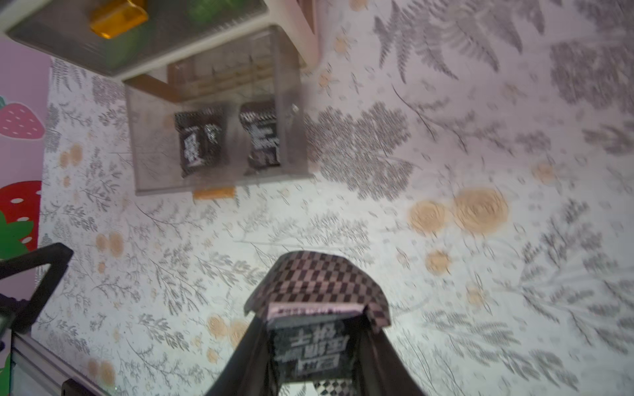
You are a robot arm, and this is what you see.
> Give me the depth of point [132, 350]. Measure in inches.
Around 13.7in.
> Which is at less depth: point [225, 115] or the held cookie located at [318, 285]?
The held cookie located at [318, 285] is closer.
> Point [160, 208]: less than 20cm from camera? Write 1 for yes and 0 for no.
0
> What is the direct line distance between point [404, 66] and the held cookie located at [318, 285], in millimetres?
It's about 213mm.
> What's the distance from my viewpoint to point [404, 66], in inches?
About 8.3in.
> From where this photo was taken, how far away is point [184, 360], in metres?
I'd estimate 0.309m.
